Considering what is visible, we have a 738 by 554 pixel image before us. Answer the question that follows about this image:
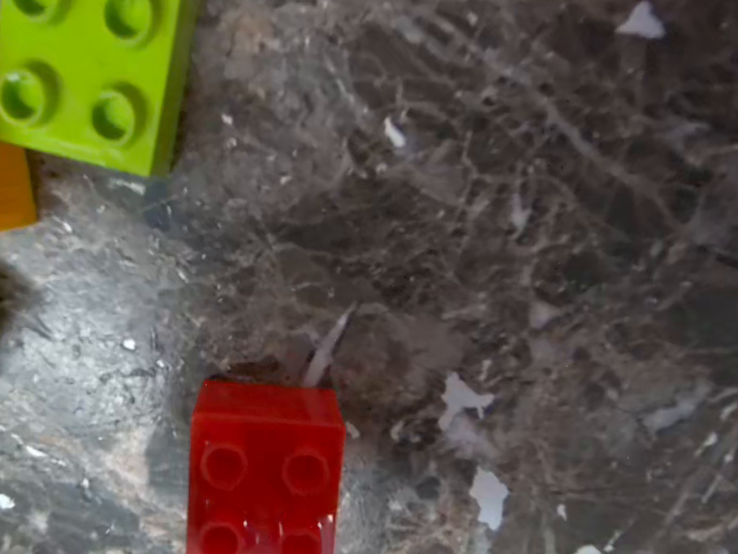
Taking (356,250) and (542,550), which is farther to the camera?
(542,550)

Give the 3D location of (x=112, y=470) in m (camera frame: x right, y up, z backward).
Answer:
(-0.063, -0.045, -0.122)

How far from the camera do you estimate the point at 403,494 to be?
13.6 cm

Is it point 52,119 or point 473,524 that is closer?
point 52,119

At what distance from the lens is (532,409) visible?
13.7 centimetres

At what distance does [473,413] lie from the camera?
13.5 centimetres

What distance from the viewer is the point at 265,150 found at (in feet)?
0.383

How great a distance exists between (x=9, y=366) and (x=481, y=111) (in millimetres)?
119

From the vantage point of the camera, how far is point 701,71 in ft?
0.425

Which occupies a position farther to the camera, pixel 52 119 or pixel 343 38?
pixel 343 38

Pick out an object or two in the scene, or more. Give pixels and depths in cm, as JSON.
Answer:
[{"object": "red brick", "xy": [260, 546], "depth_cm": 10.8}]

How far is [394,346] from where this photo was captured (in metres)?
0.129

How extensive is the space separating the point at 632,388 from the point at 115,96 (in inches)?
4.92

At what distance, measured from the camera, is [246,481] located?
4.16 inches

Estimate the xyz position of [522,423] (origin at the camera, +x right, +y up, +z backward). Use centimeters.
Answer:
(3.4, -3.2, -13.7)

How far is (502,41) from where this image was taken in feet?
0.399

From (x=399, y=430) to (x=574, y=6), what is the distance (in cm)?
9.0

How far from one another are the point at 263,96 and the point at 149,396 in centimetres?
6.9
